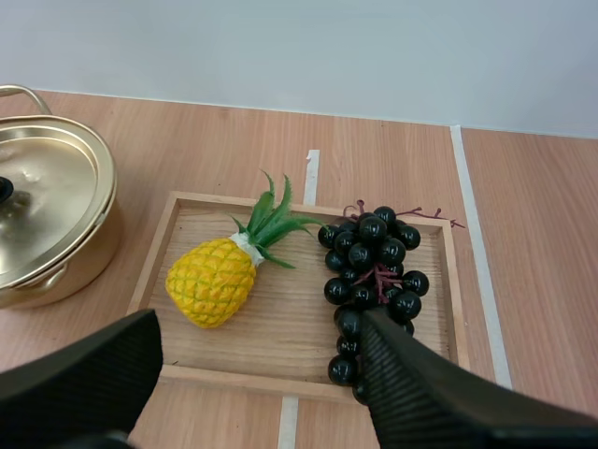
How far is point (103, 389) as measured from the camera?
8.4cm

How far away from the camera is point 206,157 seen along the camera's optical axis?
39.6 cm

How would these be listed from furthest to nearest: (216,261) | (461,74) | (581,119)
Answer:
(581,119)
(461,74)
(216,261)

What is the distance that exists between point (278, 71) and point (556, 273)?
0.34 metres

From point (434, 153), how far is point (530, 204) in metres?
0.11

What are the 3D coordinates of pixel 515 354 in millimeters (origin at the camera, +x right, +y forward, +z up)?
(177, 296, -105)

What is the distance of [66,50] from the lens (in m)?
0.39

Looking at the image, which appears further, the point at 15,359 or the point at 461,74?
the point at 461,74

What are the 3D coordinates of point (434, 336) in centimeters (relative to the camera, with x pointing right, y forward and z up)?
(10.8, 29.3, -8.8)

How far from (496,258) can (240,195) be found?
25.7cm

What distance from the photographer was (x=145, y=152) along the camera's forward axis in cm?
39.6

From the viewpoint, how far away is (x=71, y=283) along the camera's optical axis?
28.9 centimetres

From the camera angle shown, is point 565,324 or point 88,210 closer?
point 88,210

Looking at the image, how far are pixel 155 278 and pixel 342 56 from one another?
28.3cm

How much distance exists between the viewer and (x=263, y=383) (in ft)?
0.84

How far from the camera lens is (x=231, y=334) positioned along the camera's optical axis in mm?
289

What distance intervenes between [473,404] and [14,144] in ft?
1.24

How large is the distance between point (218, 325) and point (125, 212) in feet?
0.51

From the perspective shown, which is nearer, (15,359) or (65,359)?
(65,359)

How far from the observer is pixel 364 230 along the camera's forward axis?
0.900 ft

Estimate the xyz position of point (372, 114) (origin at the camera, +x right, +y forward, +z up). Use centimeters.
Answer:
(8.5, 43.4, 13.6)

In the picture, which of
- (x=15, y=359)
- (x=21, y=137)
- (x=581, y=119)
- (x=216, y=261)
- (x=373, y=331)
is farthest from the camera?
(x=581, y=119)

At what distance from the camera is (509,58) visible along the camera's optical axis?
1.169 feet
